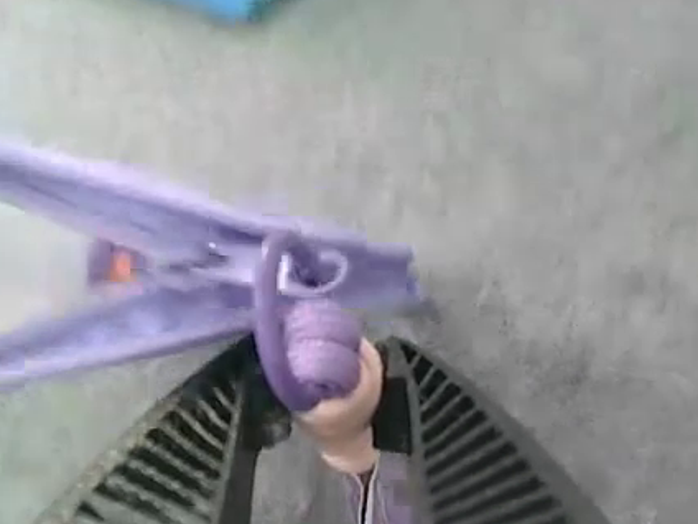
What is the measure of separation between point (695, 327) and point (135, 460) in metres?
0.223

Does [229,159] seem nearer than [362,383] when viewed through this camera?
No

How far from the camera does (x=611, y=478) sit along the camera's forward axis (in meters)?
0.239

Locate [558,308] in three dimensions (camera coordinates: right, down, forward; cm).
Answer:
(8.0, 1.8, 28.1)

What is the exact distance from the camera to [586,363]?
0.265 metres

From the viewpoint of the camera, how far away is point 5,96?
476mm

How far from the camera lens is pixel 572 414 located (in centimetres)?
25.5

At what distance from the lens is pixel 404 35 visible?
16.19 inches

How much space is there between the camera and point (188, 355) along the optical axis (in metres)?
0.314

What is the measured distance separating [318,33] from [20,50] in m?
0.218

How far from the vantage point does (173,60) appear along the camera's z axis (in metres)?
0.454

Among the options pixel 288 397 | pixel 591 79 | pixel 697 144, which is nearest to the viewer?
pixel 288 397

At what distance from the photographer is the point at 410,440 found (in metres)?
0.105

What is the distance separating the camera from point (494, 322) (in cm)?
28.5

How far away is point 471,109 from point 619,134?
0.072 m

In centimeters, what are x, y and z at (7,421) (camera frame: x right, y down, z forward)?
(-14.0, 6.5, 31.8)

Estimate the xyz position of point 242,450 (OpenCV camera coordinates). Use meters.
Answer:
(-0.014, 0.026, 0.104)

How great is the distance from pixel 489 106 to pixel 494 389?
153 millimetres

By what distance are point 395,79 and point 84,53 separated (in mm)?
221

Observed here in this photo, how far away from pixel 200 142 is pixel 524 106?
6.75 inches

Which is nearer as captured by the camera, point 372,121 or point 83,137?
point 372,121

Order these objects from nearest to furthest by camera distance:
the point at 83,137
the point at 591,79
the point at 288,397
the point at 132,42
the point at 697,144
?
the point at 288,397, the point at 697,144, the point at 591,79, the point at 83,137, the point at 132,42

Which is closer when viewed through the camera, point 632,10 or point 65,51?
point 632,10
